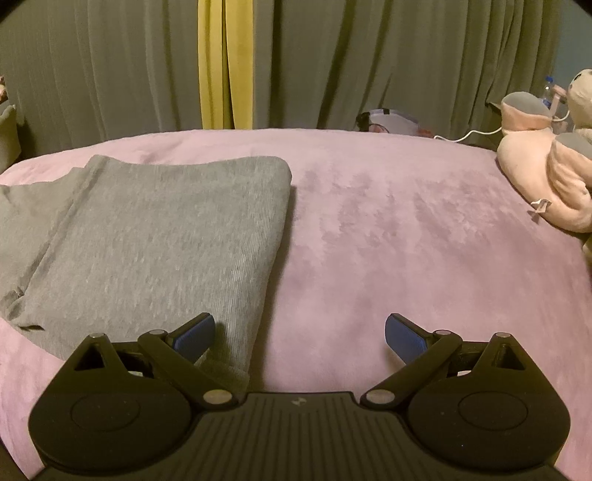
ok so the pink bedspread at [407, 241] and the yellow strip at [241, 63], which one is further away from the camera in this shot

The yellow strip.

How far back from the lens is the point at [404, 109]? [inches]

The camera is 41.6 in from the point at [404, 109].

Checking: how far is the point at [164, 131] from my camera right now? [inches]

I'd say 42.6 in.

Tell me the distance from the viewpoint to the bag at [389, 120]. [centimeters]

About 103.7 cm from the camera.

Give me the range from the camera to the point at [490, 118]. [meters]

Roughly 0.921 m from the viewpoint.

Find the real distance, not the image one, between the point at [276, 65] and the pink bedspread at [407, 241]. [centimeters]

I'd say 103.1 cm.

